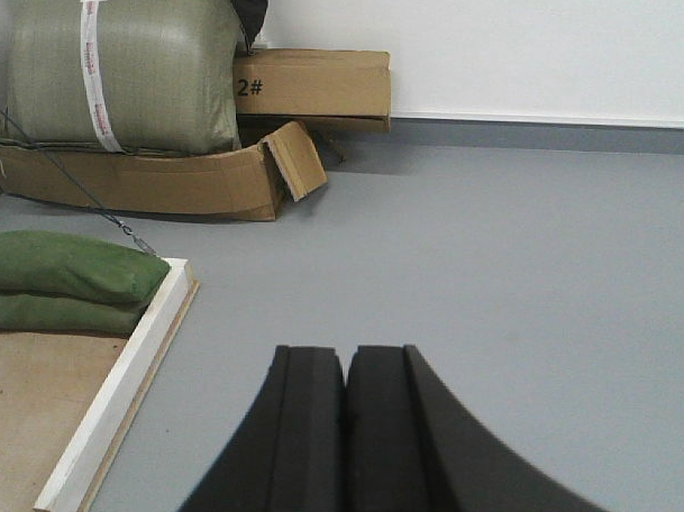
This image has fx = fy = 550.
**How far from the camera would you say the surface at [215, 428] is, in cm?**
Around 116.4 centimeters.

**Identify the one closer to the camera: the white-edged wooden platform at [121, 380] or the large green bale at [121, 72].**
The white-edged wooden platform.

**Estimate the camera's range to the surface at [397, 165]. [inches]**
Around 78.7 inches.

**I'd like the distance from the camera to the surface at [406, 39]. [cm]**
Around 188.4 centimeters.

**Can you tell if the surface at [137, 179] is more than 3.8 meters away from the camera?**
No.

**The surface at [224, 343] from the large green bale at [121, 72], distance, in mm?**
Around 776 millimeters.

